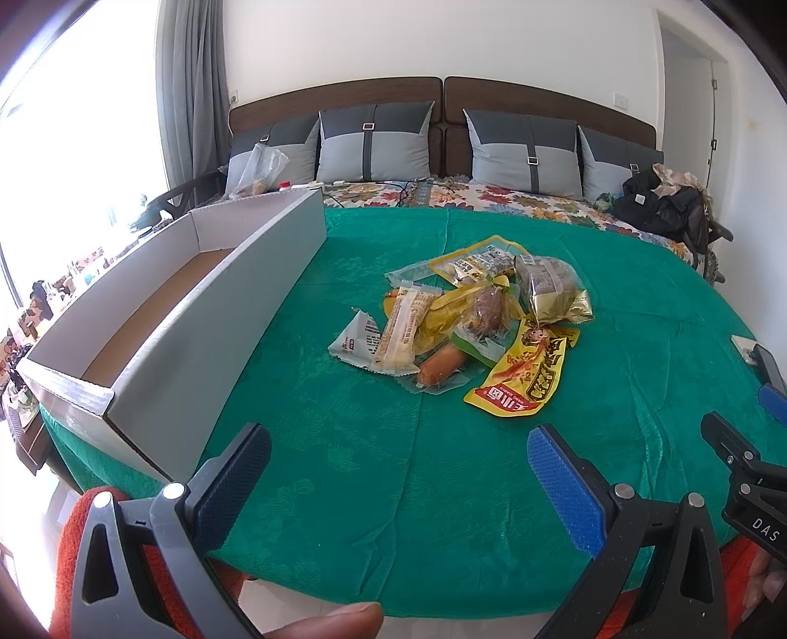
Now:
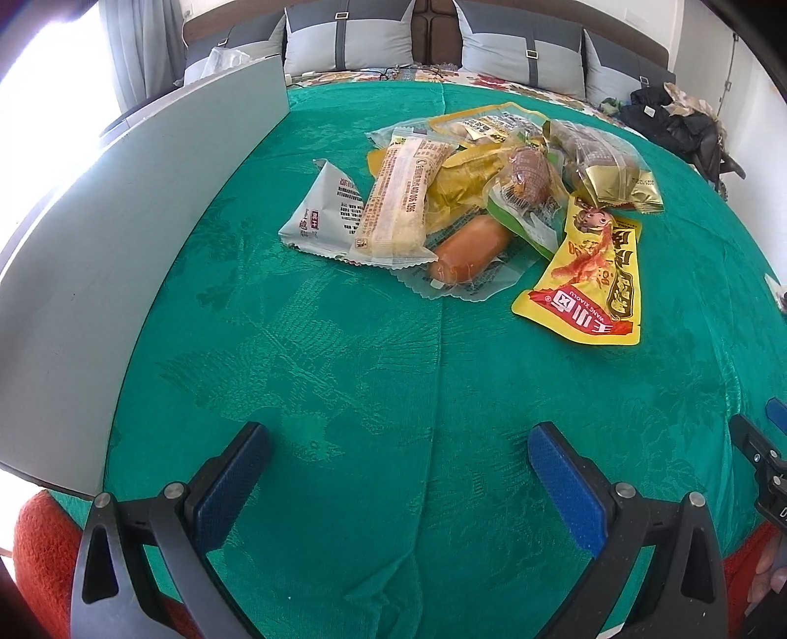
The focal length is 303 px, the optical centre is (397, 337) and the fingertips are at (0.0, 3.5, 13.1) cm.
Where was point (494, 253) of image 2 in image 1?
[456, 366]
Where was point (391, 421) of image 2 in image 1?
[387, 454]
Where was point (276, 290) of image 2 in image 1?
[326, 383]
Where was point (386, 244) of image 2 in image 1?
[391, 362]
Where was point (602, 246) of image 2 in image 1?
[534, 355]
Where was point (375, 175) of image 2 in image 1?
[388, 315]
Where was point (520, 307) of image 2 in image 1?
[468, 398]
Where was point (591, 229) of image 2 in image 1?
[531, 343]
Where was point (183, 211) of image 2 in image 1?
[255, 315]
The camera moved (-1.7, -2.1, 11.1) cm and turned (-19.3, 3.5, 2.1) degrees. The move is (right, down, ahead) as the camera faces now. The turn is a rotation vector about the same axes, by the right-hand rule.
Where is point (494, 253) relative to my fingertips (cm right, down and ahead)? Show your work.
In image 1: (456, 366)
Lens distortion: too large to triangulate
Depth ≈ 14.8 cm
Right of the camera ≈ 5.0 cm
Down from the camera ≈ -4.4 cm
From the fingertips = (right, down, depth) - fingertips = (5.0, -4.4, 14.8) - (0.0, 3.5, 13.1) = (5.0, -7.9, 1.7) cm
Is that point where the fingertips would close? no
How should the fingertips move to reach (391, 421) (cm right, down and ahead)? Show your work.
In image 1: (387, 454)
Lens distortion: too large to triangulate
Depth ≈ 11.5 cm
Right of the camera = (x - centre x) × depth / focal length = (391 - 397) × 11.5 / 303 = -0.2 cm
Down from the camera = (y - centre y) × depth / focal length = (421 - 337) × 11.5 / 303 = 3.2 cm
From the fingertips = (right, down, depth) - fingertips = (-0.2, 3.2, 11.5) - (0.0, 3.5, 13.1) = (-0.2, -0.3, -1.6) cm
Is that point where the fingertips would close? yes
